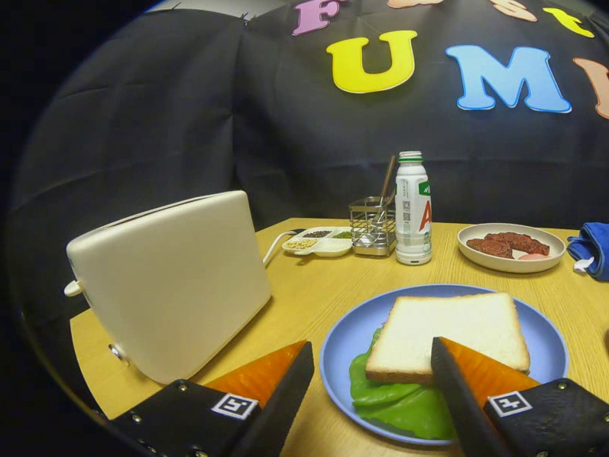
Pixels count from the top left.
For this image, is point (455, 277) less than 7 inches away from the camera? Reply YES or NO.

NO

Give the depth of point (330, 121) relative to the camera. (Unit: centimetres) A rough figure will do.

76 centimetres

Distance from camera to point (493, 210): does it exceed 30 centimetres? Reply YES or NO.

YES

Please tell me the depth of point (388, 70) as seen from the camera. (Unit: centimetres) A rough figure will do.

64 centimetres

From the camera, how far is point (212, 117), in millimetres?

890 millimetres

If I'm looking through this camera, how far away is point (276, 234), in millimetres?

714 millimetres

